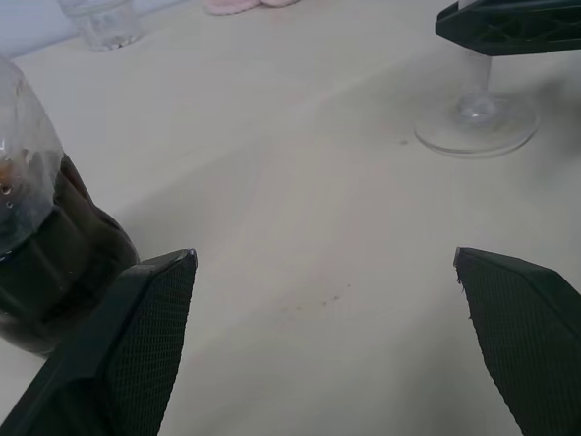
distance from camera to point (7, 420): 5.4 centimeters
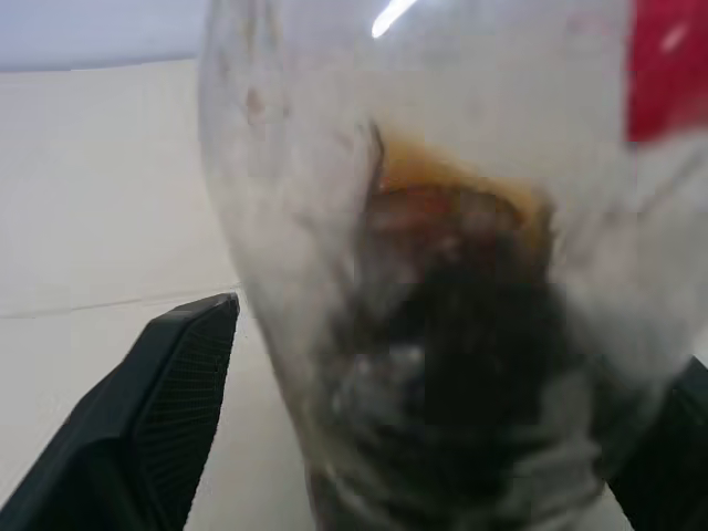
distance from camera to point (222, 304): 9.1 centimeters
